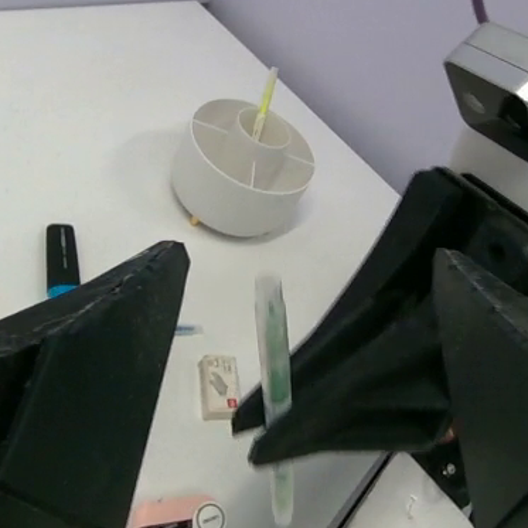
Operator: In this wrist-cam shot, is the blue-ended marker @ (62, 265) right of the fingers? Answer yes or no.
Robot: No
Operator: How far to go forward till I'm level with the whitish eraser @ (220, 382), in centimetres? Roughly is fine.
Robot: Around 10 centimetres
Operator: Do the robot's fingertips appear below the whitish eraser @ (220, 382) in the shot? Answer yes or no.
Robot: No
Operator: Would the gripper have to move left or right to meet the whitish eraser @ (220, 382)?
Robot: Left
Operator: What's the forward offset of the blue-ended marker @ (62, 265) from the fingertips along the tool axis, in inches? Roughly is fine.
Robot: Around 7 inches
